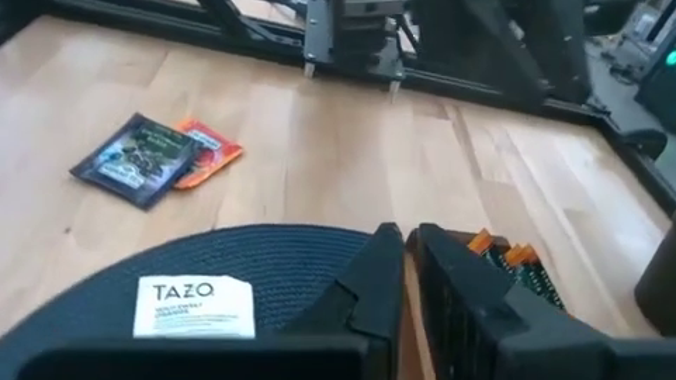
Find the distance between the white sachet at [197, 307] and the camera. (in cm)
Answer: 28.0 centimetres.
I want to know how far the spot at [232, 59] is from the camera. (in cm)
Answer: 52.9 centimetres.
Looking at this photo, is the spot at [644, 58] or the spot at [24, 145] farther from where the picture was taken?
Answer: The spot at [644, 58].
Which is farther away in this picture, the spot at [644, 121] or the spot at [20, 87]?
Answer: The spot at [644, 121].
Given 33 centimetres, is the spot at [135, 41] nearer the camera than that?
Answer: No.
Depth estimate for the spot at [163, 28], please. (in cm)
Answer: 52.3 centimetres.
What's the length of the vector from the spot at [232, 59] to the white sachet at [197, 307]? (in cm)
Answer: 33.4 centimetres.
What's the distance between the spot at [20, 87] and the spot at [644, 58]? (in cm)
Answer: 431.2 centimetres.
